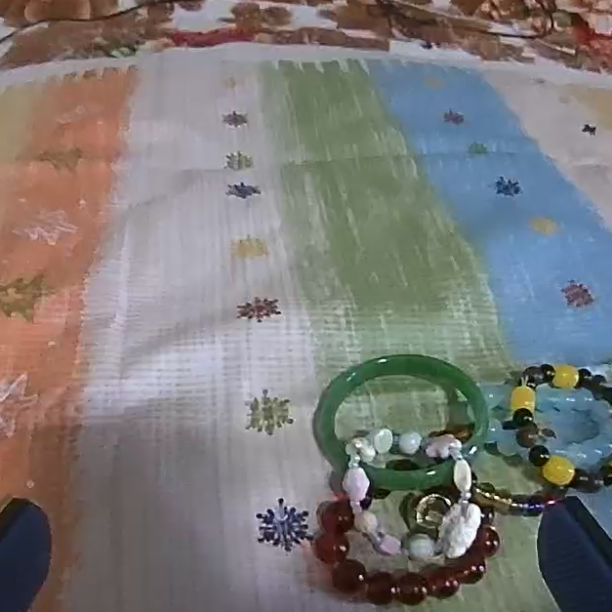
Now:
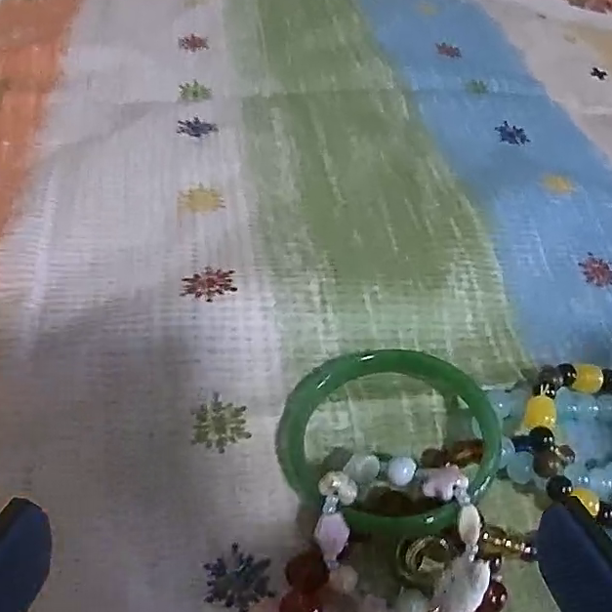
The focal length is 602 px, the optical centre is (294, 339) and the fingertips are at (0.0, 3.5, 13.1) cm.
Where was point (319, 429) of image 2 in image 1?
[346, 416]
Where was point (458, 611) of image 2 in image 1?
[457, 545]
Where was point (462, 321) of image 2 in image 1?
[460, 336]
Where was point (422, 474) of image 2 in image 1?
[426, 442]
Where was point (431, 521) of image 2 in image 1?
[433, 474]
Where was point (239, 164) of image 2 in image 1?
[279, 220]
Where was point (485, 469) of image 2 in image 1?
[475, 438]
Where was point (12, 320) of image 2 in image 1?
[100, 337]
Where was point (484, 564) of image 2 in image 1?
[476, 507]
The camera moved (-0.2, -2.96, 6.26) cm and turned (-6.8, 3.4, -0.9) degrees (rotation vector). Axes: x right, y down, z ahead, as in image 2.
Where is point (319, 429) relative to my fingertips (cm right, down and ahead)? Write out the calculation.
In image 1: (346, 416)
Lens distortion: small
With the camera's turn undone = (346, 416) rotated by (6.8, -3.4, 0.9) degrees = (309, 345)
Parallax in y = 345 - 429 = -84 px
Pixels from centre = 345 - 339 = 6 px
Depth = (focal length * move down - pixels from centre * move ahead) / parallax = (602 * (-2.96) - 6 * 6.26) / (-84) = (-1781.92 - 37.56) / (-84) = -1819.48 / (-84) = 21.7 cm
Right of the camera = (x - centre x) * depth / focal length = (319 - 294) * 21.7 / 602 = 0.9 cm
Down from the camera = (y - centre y) * depth / focal length = (429 - 339) * 21.7 / 602 = 3.2 cm
Offset = (right, down, depth) - fingertips = (0.9, 3.2, 21.7) - (0.0, 3.5, 13.1) = (0.9, -0.3, 8.6) cm
Between the fingers? no
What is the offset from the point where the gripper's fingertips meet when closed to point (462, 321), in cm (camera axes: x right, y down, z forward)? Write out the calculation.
In image 1: (460, 336)
Lens distortion: small
With the camera's turn undone = (460, 336) rotated by (6.8, -3.4, 0.9) degrees = (424, 267)
Parallax in y = 267 - 321 = -54 px
Pixels from centre = 267 - 339 = -72 px
Depth = (focal length * move down - pixels from centre * move ahead) / parallax = (602 * (-2.96) - (-72) * 6.26) / (-54) = (-1781.92 - (-450.72)) / (-54) = -1331.2 / (-54) = 24.7 cm
Right of the camera = (x - centre x) * depth / focal length = (462 - 294) * 24.7 / 602 = 6.9 cm
Down from the camera = (y - centre y) * depth / focal length = (321 - 339) * 24.7 / 602 = -0.7 cm
Offset = (right, down, depth) - fingertips = (6.9, -0.7, 24.7) - (0.0, 3.5, 13.1) = (6.9, -4.2, 11.6) cm
Between the fingers? no
